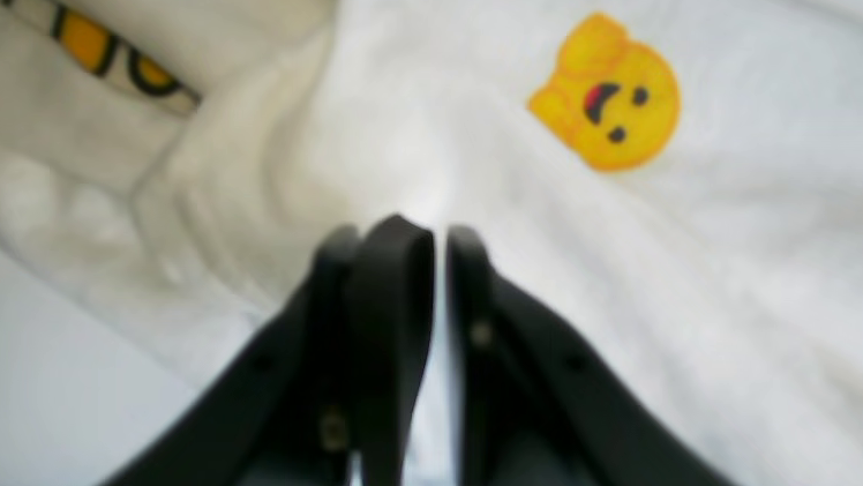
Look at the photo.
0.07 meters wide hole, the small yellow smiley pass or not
Yes.
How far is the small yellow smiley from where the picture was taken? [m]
0.16 meters.
